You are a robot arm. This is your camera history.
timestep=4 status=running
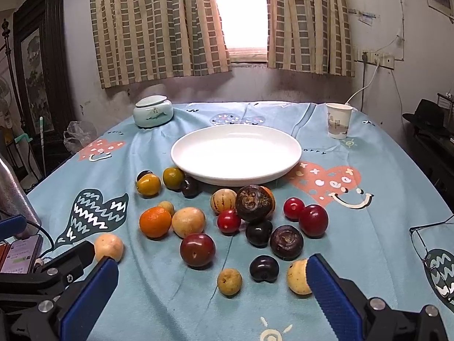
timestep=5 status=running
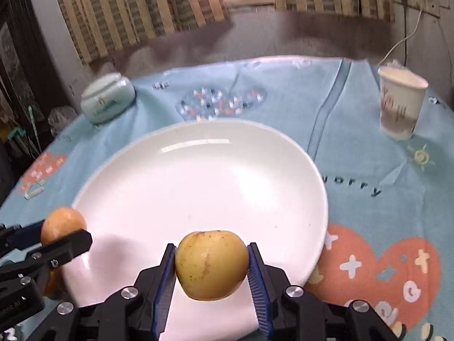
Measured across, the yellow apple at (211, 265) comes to 35 mm.
